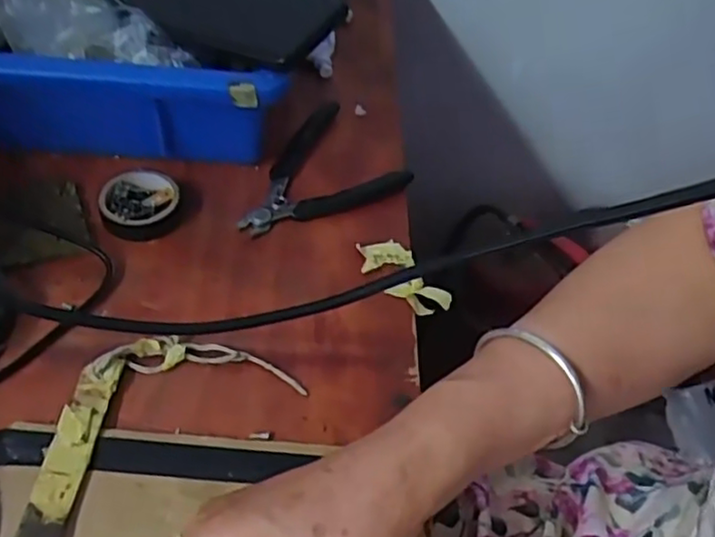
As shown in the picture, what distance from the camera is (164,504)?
0.30 metres

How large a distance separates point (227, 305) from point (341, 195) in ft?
0.35

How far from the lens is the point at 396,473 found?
0.24 metres

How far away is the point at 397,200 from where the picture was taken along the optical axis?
444mm

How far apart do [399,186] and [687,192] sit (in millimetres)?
263

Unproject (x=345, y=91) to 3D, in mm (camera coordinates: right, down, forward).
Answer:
(-9, -131, 498)

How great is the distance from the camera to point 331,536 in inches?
8.96

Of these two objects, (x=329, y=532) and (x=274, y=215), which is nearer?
(x=329, y=532)

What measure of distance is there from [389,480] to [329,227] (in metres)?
0.21

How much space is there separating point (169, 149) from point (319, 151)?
10.0 cm

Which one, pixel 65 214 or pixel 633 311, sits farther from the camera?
pixel 65 214

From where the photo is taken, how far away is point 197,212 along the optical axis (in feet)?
1.38

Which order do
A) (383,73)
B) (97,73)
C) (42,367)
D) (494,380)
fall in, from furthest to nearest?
(383,73), (97,73), (42,367), (494,380)

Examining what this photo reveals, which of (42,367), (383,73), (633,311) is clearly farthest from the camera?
(383,73)

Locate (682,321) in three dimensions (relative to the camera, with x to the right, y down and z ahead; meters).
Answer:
(0.151, 0.025, 0.312)

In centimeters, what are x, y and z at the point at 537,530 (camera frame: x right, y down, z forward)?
(10.3, 14.9, 38.3)

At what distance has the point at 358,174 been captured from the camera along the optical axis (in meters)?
0.46

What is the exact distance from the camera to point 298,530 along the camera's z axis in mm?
228

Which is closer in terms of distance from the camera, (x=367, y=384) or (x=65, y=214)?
(x=367, y=384)

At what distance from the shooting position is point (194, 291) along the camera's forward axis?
382 millimetres

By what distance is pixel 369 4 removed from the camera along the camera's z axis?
23.00 inches

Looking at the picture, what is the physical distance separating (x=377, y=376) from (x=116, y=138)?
0.752 ft

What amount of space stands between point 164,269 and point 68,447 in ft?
0.38
